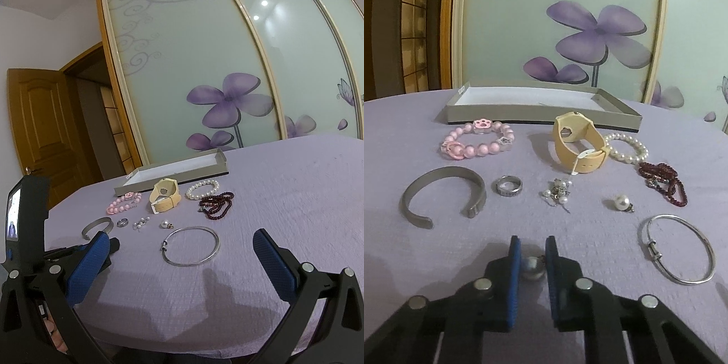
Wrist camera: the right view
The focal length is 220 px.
how much farther the open grey box at <544, 106> is than pixel <573, 290> (centimetres): 20.1
lens-to-grey cuff at <445, 195> distance (centimetres): 15.8
farther of the silver ball pendant at <533, 267> and the pearl earring at <621, 203>: pearl earring
true distance the open grey box at <544, 106> to the pearl earring at <621, 203> (centimetres): 17.3
Euclidean pixel <468, 154>–the grey cuff at <445, 195> (centimetres): 5.7
